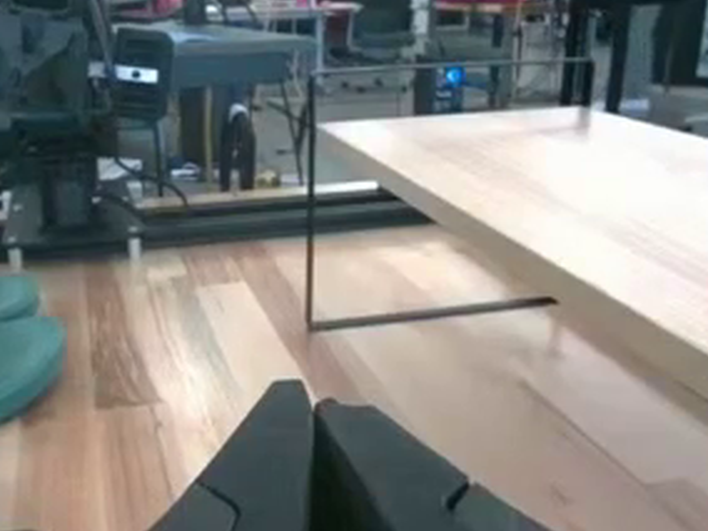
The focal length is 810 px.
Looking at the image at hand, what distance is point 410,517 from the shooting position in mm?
69

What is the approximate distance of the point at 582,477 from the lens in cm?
43.1

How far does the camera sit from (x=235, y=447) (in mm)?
82

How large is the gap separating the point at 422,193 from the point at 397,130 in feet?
0.43

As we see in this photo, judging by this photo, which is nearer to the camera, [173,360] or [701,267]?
[701,267]

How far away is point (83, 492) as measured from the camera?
391mm

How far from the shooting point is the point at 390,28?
5512 mm

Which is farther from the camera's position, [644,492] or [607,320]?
[644,492]

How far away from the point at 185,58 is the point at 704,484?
0.90 m

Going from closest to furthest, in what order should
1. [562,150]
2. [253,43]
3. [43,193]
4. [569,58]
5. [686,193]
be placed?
1. [686,193]
2. [562,150]
3. [43,193]
4. [253,43]
5. [569,58]

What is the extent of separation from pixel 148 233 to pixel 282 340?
9.66 inches

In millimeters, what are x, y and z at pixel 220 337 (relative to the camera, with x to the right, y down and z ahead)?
(-95, 51, 567)

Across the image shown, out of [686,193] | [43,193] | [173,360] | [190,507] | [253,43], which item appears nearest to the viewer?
[190,507]

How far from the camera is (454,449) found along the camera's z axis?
0.45 m

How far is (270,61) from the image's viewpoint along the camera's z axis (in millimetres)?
1190

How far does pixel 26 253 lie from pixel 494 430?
1.464 ft

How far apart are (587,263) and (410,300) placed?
35.3cm

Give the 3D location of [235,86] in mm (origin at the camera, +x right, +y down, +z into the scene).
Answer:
(-177, -264, 1182)

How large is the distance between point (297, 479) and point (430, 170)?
0.35 meters

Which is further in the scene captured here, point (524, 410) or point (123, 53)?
point (123, 53)

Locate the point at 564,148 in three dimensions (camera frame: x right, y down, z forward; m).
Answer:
(0.116, -0.066, 0.478)

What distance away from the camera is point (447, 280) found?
2.266 feet

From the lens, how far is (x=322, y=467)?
8.6cm
